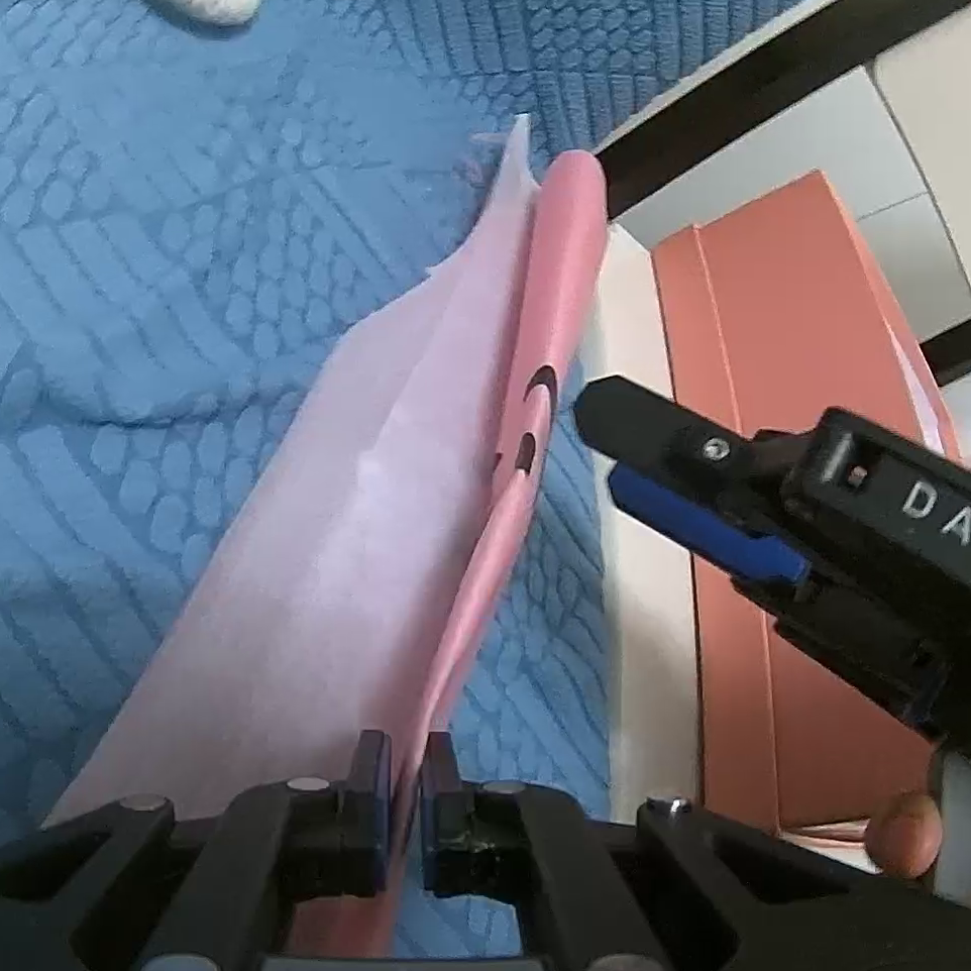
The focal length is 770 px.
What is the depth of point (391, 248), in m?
0.249
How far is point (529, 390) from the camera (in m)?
0.205
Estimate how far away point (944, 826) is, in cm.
11.8
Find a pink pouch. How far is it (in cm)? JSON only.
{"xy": [342, 603], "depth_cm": 17.6}
